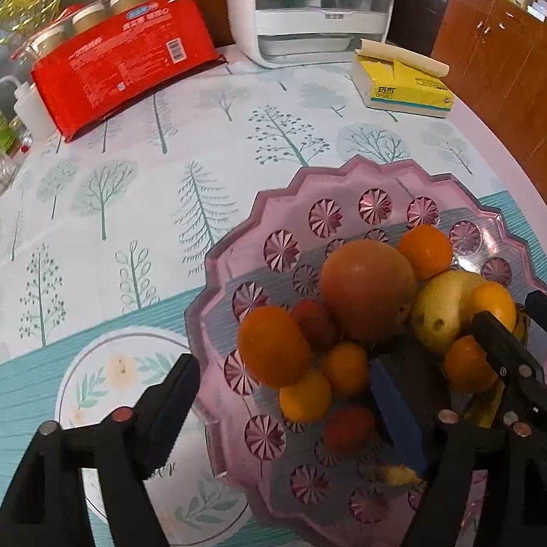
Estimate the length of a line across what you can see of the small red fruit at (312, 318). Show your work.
Physical size ≈ 3.7 cm
Edge pixels: (301, 299), (330, 348)
Apparent size = √((330 - 301)² + (348 - 299)²) = 57 px
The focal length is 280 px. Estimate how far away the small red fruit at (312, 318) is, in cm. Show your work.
Distance from the camera = focal length · physical size / apparent size = 280 · 3.7 / 57 = 18.2 cm
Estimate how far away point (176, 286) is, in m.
0.231
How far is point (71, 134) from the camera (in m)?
0.295
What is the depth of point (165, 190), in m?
0.268
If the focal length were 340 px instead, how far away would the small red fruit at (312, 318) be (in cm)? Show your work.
Distance from the camera = focal length · physical size / apparent size = 340 · 3.7 / 57 = 22.1 cm
